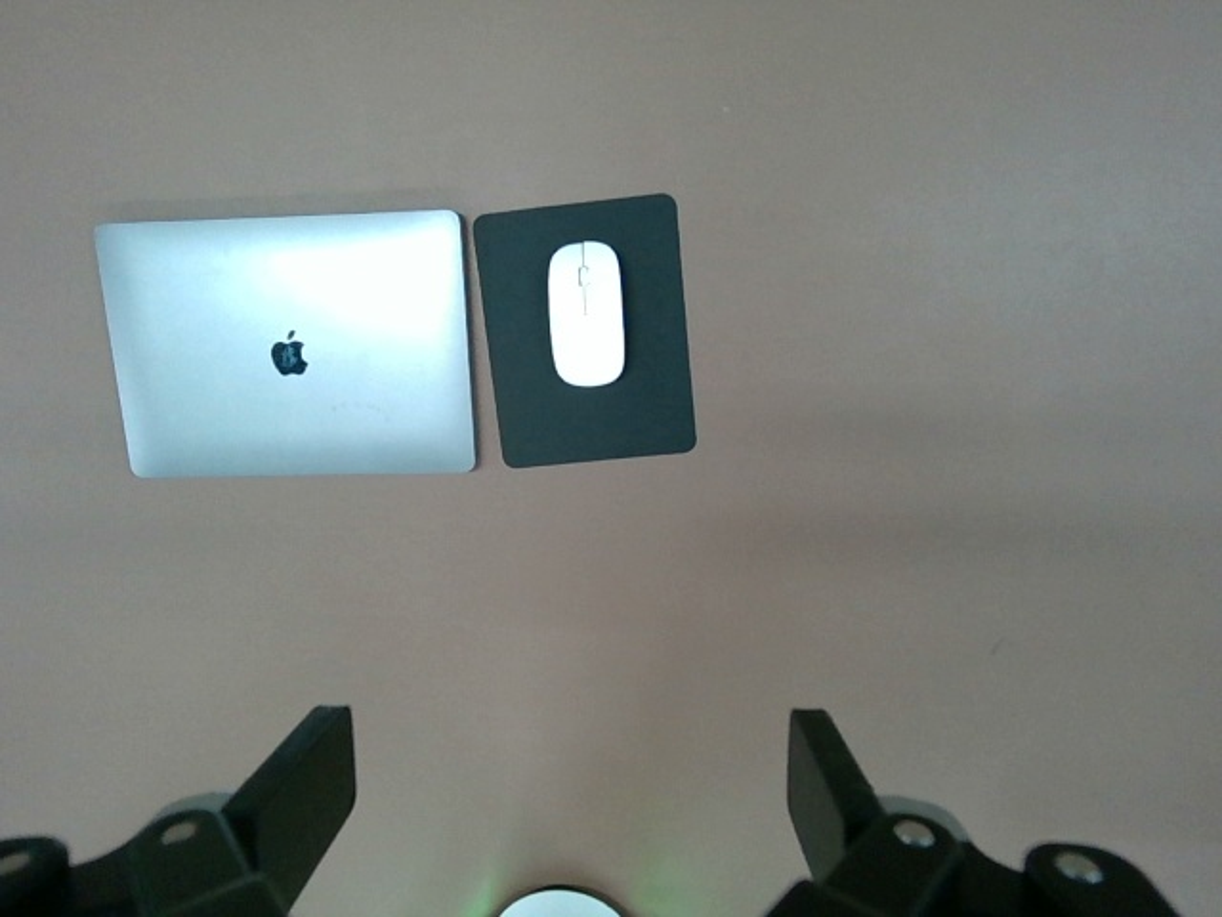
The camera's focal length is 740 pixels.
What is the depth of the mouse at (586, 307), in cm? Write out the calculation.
True size ~ 11.5 cm
Edges: (586, 241), (586, 386)
Size in pixels = 386 - 241 = 145 px
Depth = focal length * true size / size in pixels = 740 * 11.5 / 145 = 58.7 cm
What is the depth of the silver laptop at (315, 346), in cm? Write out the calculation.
True size ~ 30.1 cm
Edges: (114, 354), (467, 340)
Size in pixels = sqrt((467 - 114)**2 + (354 - 340)**2) = 353 px
Depth = focal length * true size / size in pixels = 740 * 30.1 / 353 = 63.1 cm
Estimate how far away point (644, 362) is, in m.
0.607
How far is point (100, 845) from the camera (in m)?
0.709
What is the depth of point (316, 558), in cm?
64.7
